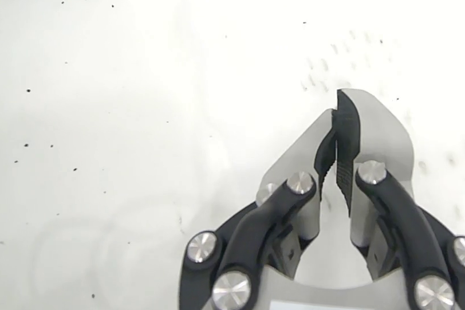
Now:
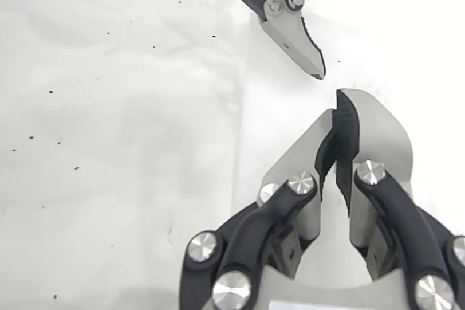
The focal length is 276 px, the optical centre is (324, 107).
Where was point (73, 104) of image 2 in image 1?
[51, 102]
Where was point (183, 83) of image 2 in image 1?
[154, 48]
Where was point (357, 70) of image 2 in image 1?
out of view
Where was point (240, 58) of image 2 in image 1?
out of view
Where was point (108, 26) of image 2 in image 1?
out of view
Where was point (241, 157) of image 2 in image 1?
[237, 130]
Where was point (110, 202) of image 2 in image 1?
[112, 204]
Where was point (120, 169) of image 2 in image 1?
[113, 167]
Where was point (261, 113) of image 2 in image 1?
[252, 67]
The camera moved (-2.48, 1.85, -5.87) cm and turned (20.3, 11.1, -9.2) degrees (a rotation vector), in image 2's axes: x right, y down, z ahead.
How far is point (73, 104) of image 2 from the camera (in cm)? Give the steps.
Same point in image 1: (51, 102)
Lens distortion: too large to triangulate
Estimated depth ≈ 17.7 cm
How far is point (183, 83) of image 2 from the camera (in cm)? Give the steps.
Same point in image 1: (154, 48)
Lens distortion: too large to triangulate
Estimated depth ≈ 20.7 cm
